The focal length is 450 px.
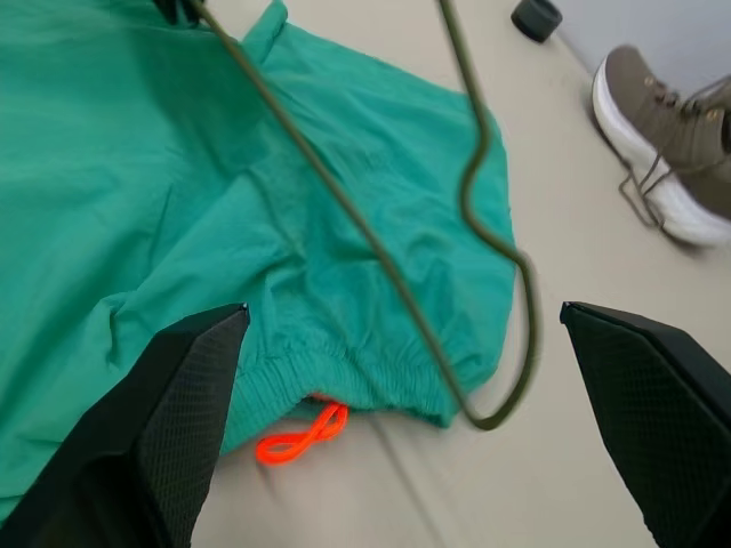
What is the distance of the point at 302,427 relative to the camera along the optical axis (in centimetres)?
20.6

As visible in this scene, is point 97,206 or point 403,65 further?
point 403,65

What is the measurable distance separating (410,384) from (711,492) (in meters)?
0.18

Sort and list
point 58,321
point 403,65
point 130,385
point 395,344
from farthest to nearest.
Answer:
point 403,65 → point 395,344 → point 58,321 → point 130,385

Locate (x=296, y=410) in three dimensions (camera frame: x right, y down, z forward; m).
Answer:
(-0.030, 0.063, 0.207)

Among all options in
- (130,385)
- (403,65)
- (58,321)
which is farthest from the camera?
(403,65)

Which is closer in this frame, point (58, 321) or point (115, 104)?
point (58, 321)

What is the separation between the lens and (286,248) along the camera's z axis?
0.760 ft

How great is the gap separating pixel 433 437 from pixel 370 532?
0.192ft

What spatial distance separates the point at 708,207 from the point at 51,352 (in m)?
0.59

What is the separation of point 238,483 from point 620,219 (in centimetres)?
45.8

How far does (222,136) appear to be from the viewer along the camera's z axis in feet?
0.85

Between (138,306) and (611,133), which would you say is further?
(611,133)

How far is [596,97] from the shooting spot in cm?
55.2

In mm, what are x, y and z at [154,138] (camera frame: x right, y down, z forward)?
(-111, -72, 238)

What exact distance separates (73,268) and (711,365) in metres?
0.21

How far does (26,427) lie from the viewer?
0.15m

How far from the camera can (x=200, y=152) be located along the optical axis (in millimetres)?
249

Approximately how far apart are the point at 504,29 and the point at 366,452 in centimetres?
58.8

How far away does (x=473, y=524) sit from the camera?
0.22 meters

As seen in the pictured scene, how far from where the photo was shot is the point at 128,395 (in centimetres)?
6.4

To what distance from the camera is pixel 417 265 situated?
0.28 m

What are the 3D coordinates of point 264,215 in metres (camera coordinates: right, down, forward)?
(-0.050, -0.031, 0.235)
